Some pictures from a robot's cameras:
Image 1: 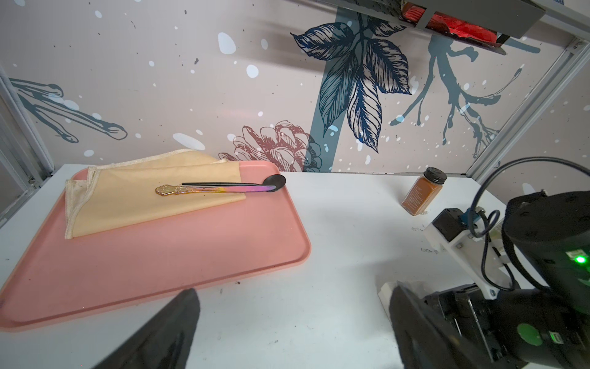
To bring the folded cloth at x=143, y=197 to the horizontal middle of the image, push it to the right.
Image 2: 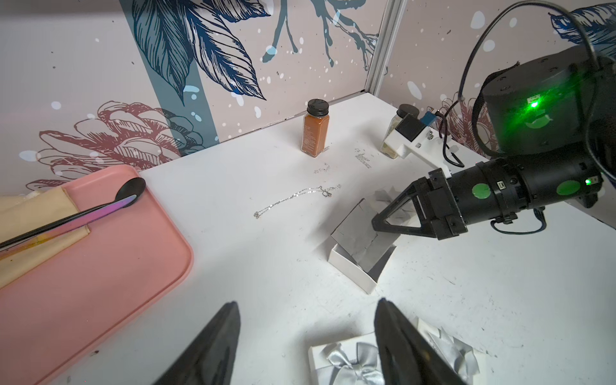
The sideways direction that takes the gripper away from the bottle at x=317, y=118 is left.
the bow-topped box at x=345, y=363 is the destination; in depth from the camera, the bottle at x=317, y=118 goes closer
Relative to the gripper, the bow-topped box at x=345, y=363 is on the right.
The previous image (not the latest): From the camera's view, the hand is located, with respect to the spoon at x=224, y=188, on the right.
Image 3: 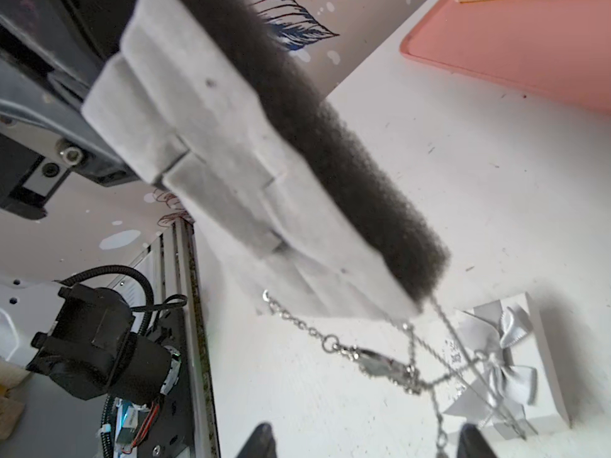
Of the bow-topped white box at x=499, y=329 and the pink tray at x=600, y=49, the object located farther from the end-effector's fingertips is the pink tray.
